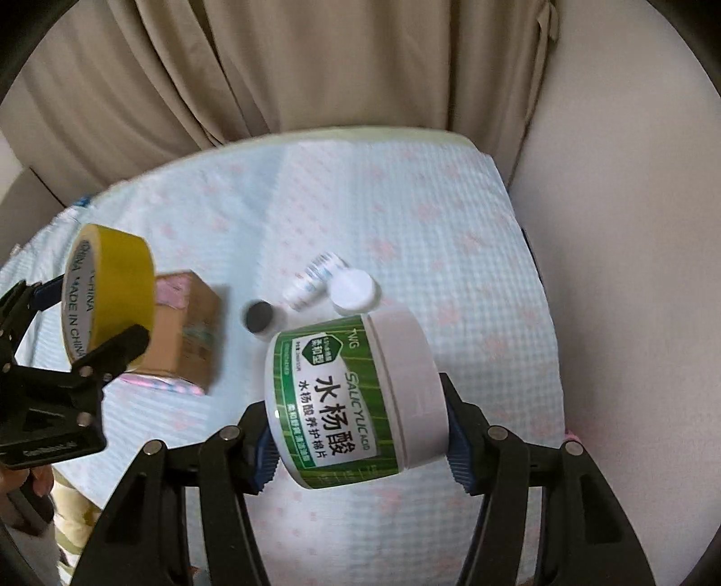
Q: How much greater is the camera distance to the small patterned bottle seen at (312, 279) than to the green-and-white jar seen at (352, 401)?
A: 334 millimetres.
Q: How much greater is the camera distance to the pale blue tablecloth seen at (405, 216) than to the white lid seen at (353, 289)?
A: 96 millimetres.
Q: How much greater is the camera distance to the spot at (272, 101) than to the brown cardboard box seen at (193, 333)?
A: 241 millimetres.
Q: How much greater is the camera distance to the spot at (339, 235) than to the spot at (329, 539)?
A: 209 millimetres.
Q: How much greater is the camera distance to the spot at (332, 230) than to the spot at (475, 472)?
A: 431 millimetres.
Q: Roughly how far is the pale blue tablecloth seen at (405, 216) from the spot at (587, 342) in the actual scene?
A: Looks like 447 millimetres.
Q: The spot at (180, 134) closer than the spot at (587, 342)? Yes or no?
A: no
